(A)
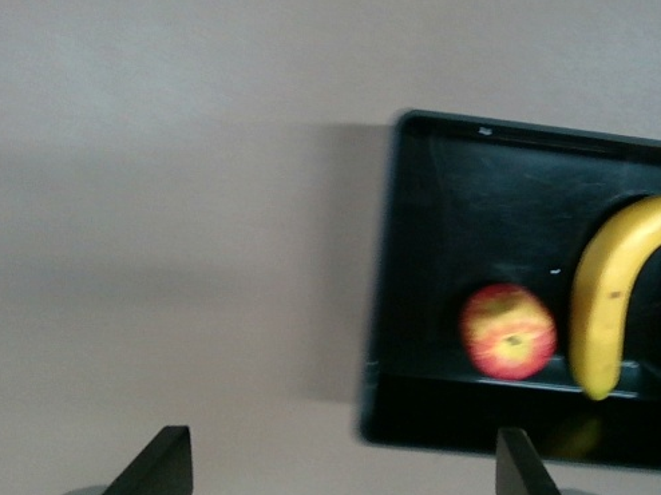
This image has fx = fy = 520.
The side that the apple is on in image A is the right.
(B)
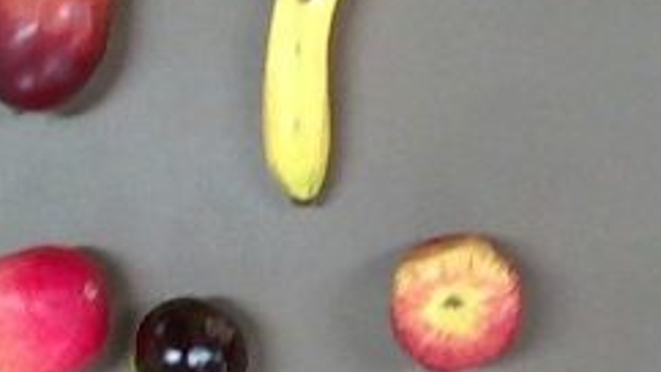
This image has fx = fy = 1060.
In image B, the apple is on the right.
